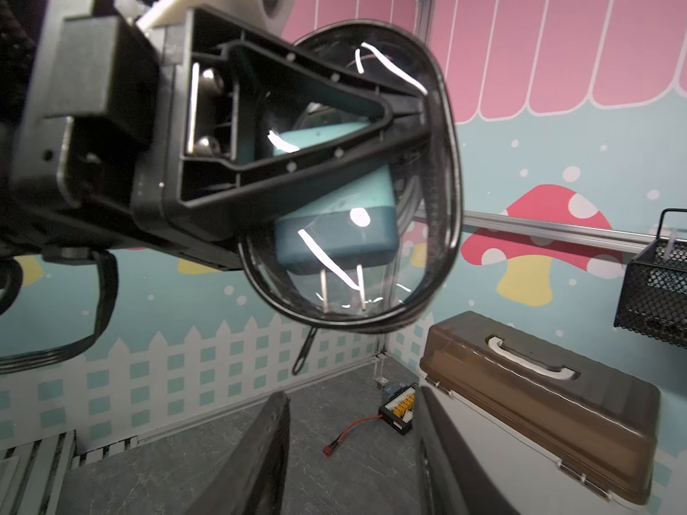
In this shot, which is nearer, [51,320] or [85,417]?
[51,320]

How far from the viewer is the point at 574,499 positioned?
1.289 feet

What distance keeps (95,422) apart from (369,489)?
50.9 centimetres

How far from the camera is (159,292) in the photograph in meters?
0.56

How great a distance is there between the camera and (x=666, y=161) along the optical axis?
1.435 feet

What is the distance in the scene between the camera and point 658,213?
44.6cm

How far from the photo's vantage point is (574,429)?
0.40 meters

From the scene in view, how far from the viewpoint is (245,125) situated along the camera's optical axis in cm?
9.0

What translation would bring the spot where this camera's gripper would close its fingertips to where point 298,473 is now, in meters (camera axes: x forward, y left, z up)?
(0.399, 0.077, -0.290)

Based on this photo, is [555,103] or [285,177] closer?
[285,177]

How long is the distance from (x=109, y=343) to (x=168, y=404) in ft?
0.57

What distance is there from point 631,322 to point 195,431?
702 millimetres

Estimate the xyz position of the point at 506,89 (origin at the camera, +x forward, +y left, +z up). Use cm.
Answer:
(62.1, -36.0, 34.6)

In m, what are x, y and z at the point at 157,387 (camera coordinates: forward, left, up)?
(0.595, 0.377, -0.246)

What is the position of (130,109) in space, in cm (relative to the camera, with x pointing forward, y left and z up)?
(6.9, 5.2, 3.4)

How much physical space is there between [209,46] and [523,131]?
0.69m

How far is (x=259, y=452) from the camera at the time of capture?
70 millimetres

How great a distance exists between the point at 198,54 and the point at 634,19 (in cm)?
71.3

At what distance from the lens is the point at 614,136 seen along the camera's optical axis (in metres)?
0.48

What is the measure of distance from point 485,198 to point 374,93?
0.67 m

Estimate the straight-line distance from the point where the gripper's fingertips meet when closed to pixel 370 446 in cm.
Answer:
55.0

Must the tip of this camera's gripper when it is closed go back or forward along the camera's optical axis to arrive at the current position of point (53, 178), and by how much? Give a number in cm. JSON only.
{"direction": "back", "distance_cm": 3.6}

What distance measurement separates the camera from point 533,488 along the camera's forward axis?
17.11 inches

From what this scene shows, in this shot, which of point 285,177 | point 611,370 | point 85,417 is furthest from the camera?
point 85,417

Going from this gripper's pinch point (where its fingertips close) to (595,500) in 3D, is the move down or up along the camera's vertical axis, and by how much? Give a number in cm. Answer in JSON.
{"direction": "down", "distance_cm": 24.2}

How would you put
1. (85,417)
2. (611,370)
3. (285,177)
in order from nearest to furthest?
(285,177) → (611,370) → (85,417)
